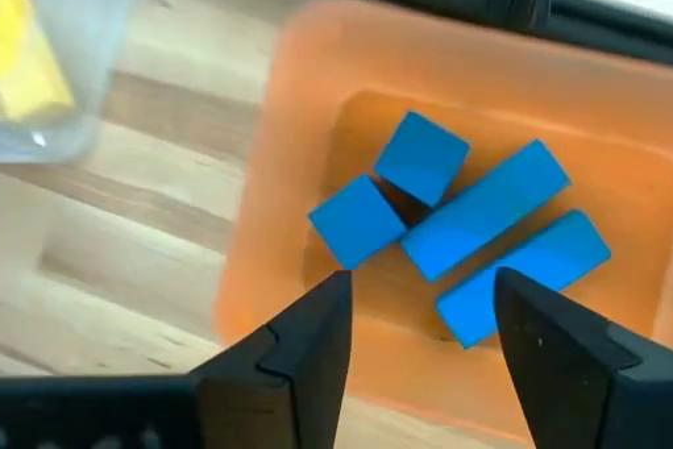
Query: Which direction, left or right from the camera's perspective, does the blue bar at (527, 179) travel if someone pushes it directly away from the yellow block at (15, 54)?
Result: Right.
Query: If the yellow block at (15, 54) is struck on the side facing toward the blue bar, which way does it get knocked from the camera's view, right or left?
Result: Left.
